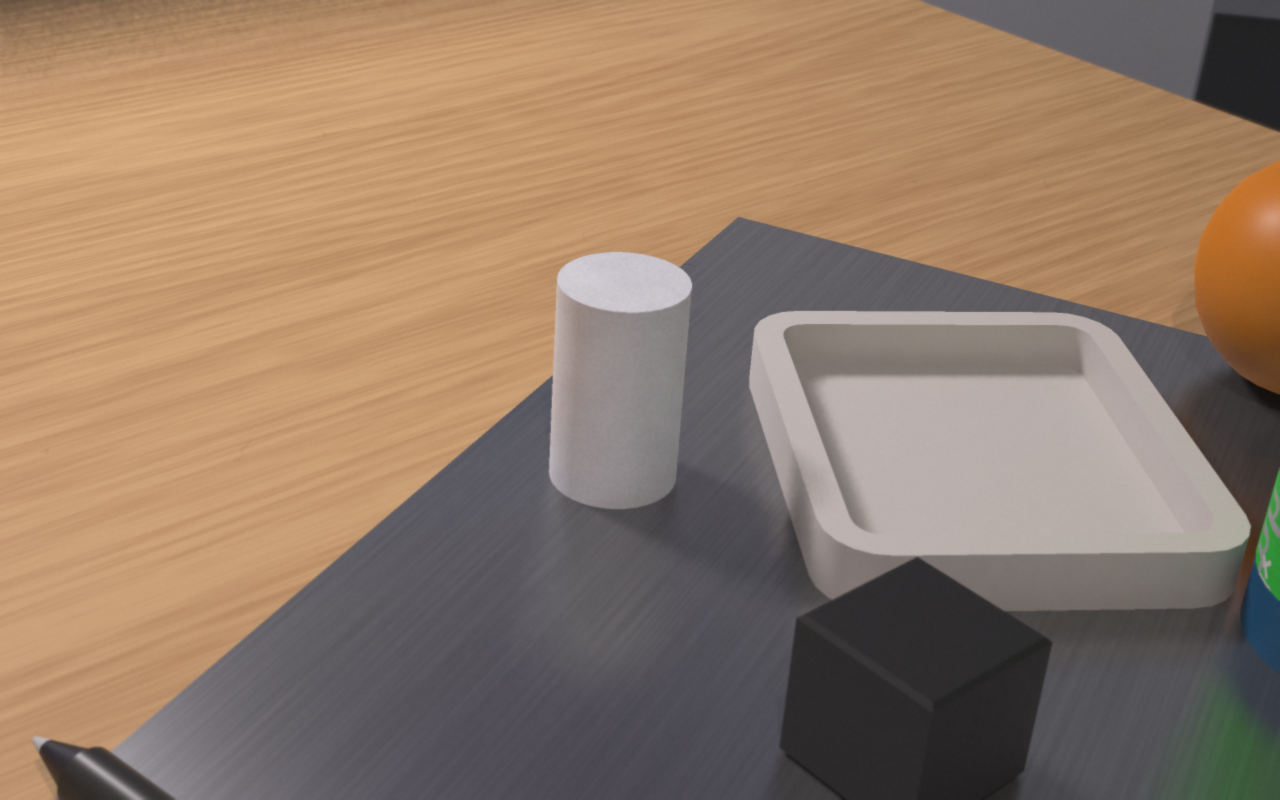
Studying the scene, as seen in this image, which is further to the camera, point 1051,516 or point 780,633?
point 1051,516

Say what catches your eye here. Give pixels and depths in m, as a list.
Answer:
- cube [913,689]: 0.300 m

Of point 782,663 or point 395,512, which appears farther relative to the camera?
point 395,512

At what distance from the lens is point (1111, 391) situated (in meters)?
0.444

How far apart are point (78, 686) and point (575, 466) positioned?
0.384 feet

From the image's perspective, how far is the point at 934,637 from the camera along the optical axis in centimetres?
31.3

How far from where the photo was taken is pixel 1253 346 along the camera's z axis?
1.457 feet

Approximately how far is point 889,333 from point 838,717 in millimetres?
162

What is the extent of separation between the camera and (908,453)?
0.424m

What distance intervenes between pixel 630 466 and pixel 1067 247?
212 mm

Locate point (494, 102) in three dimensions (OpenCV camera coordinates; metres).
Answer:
(-0.051, -0.105, 0.625)

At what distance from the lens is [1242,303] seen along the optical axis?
442mm

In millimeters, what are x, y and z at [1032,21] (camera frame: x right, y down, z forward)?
(408, -393, 1840)

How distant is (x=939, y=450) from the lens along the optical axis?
42.6 centimetres

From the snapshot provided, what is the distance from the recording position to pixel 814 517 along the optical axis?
0.378 meters

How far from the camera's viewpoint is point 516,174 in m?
0.571

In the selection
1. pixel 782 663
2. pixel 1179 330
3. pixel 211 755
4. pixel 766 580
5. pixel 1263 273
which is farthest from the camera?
pixel 1179 330

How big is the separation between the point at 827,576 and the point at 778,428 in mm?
52
